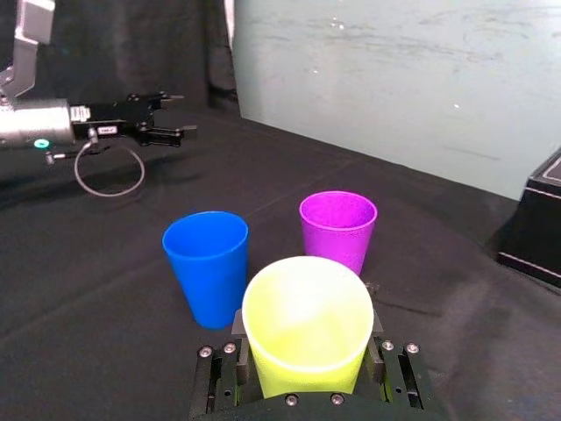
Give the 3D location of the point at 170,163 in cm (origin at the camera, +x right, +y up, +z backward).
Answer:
(-19.3, 8.9, -58.7)

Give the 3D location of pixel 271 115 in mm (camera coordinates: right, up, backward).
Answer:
(-43, 337, -1155)

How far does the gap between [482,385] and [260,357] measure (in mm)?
183

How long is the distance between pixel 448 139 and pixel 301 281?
2.286ft

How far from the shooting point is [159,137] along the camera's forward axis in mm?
446

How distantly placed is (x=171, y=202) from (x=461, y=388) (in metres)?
0.389

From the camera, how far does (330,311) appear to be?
0.597ft

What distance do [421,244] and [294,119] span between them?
2.585 feet

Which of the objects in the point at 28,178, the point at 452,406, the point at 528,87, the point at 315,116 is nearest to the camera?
the point at 452,406

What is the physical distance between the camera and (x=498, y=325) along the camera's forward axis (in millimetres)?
281

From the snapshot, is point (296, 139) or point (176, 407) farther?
point (296, 139)

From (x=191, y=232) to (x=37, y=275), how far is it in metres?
0.188

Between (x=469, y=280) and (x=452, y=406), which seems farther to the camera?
(x=469, y=280)

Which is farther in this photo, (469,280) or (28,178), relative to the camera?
(28,178)

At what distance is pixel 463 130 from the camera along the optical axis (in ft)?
2.358

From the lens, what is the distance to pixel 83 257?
0.371 metres

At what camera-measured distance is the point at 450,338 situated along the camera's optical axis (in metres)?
0.271

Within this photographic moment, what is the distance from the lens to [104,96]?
814mm

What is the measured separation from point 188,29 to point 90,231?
2.157 ft

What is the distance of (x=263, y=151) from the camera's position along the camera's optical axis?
24.75 inches

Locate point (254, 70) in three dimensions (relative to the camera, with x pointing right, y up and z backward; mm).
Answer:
(-97, 479, -1133)

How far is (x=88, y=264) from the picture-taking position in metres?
0.361

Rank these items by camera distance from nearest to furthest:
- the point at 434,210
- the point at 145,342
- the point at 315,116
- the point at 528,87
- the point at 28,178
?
the point at 145,342
the point at 434,210
the point at 28,178
the point at 528,87
the point at 315,116
